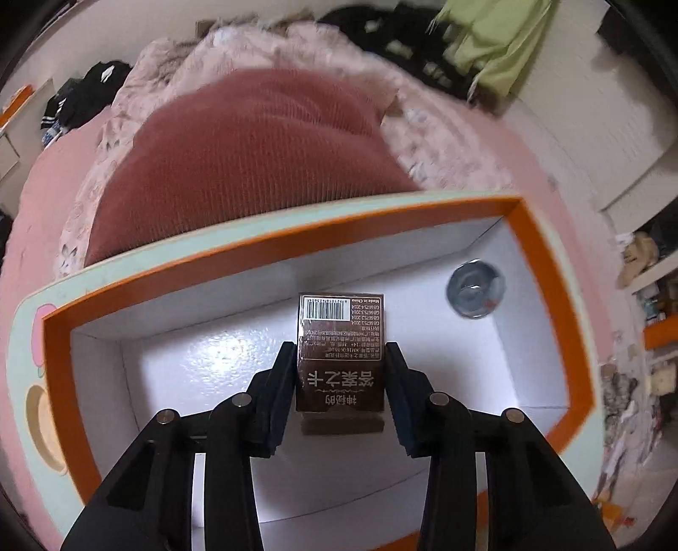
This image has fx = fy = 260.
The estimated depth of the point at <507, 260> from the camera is 13 cm.
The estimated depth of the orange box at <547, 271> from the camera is 10 cm.
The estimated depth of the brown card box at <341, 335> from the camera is 11 cm.
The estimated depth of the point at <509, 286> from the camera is 13 cm.
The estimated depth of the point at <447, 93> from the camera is 67 cm.
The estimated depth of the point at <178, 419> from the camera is 6 cm.
